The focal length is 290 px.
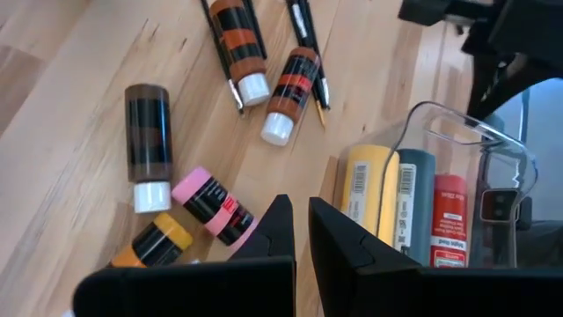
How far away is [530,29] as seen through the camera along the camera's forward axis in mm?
178

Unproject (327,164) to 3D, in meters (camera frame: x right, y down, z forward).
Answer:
(0.048, 0.003, 0.310)

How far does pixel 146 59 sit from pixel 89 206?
13.5 cm

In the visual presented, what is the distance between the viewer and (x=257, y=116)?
11.33 inches

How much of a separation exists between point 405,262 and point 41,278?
0.255 meters

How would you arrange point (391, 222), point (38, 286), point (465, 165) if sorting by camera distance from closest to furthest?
point (38, 286)
point (391, 222)
point (465, 165)

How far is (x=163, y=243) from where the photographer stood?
0.685 feet

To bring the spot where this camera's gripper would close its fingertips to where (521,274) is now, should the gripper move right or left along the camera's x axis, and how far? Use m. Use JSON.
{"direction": "right", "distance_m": 0.019}

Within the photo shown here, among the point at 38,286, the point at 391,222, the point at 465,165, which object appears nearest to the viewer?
the point at 38,286

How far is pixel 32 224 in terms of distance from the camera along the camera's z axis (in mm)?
207

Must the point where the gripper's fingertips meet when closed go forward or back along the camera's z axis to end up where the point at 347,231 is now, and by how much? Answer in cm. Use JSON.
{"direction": "back", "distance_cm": 3.5}

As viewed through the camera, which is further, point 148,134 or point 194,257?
point 194,257

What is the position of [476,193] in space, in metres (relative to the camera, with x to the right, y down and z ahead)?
(0.268, 0.044, 0.392)

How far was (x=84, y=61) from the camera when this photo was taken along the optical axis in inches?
9.34

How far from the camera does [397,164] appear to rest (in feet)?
0.936

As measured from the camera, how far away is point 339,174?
0.314 meters

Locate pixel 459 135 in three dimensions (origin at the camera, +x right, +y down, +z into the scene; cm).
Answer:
(24.9, -3.7, 39.9)

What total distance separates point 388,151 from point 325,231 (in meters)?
0.222

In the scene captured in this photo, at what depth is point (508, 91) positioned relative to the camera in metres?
0.227

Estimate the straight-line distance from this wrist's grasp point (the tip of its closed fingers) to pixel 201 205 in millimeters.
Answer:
139

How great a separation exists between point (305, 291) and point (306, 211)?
21.8 cm

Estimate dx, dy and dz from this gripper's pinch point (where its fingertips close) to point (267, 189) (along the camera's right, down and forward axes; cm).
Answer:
(-2.5, 0.9, 17.0)

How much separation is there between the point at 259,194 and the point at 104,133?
14.3 cm

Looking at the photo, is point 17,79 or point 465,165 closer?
point 17,79

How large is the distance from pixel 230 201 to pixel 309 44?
201mm

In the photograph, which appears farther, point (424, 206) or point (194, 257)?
point (424, 206)

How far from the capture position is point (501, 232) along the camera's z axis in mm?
352
